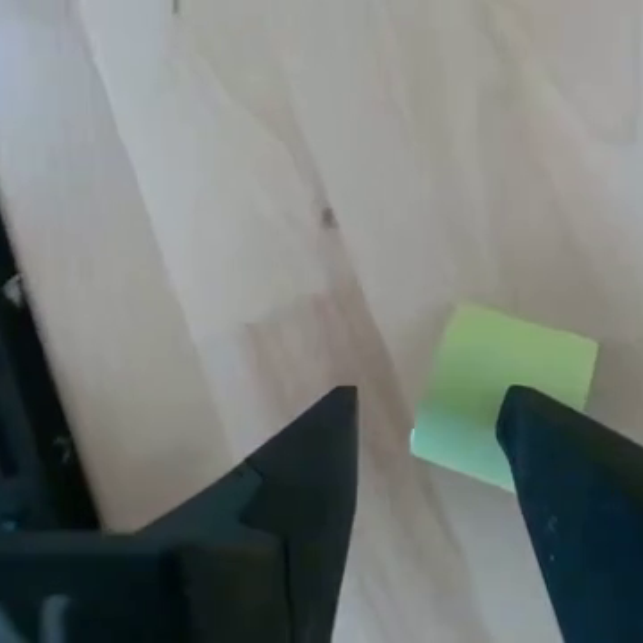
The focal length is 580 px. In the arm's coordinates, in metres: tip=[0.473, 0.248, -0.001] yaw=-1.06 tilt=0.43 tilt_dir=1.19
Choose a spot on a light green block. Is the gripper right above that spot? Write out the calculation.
Light green block: at (517, 365)
Where the gripper would land: (442, 420)
Gap right in the image ≈ 0.013 m
Gap up in the image ≈ 0.011 m
Image right, in the arm's axes = (cos(yaw), sin(yaw)) = (cos(-1.06), sin(-1.06)) = (0.489, -0.872)
Image up, in the arm's axes = (-sin(yaw), cos(yaw)) = (0.872, 0.489)
Move = gap right · image right + gap up · image up = 0.013 · (0.489, -0.872) + 0.011 · (0.872, 0.489) = (0.016, -0.006) m
New position = tip + move = (0.473, 0.248) + (0.016, -0.006) = (0.489, 0.242) m
Length of the move = √(0.016² + (-0.006)²) = 0.017 m
Lined up (within 0.02 m)? 0.017 < 0.02, so yes
